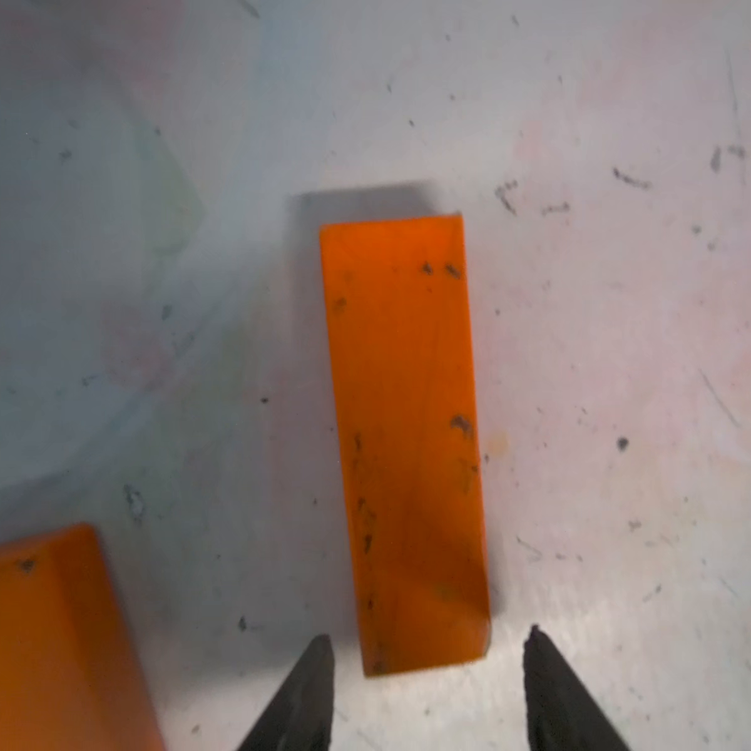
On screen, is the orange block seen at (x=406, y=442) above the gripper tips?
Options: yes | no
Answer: yes
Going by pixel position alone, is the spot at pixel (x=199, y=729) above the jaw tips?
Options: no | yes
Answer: no
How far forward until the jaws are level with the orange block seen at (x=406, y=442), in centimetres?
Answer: 0.6 cm
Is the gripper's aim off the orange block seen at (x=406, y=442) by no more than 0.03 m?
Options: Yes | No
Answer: No
